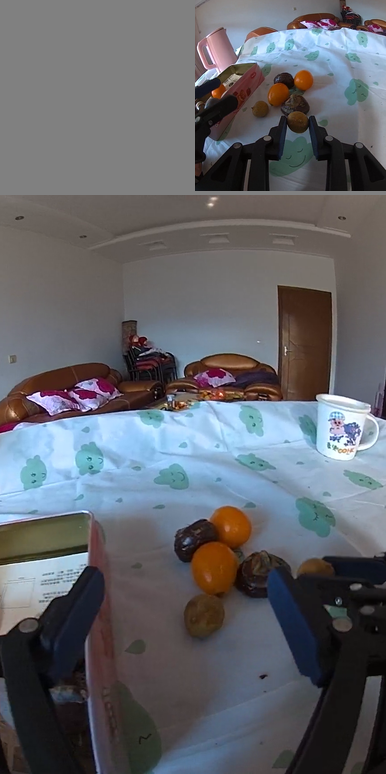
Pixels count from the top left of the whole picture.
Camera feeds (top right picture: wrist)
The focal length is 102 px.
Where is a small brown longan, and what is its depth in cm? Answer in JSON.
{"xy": [298, 122], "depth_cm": 10.8}
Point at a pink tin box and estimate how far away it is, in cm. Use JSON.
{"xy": [246, 84], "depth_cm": 19.8}
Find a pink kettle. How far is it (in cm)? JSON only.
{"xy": [217, 48], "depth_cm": 33.7}
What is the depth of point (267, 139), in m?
0.07
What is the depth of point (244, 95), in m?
0.20
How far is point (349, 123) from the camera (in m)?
0.12
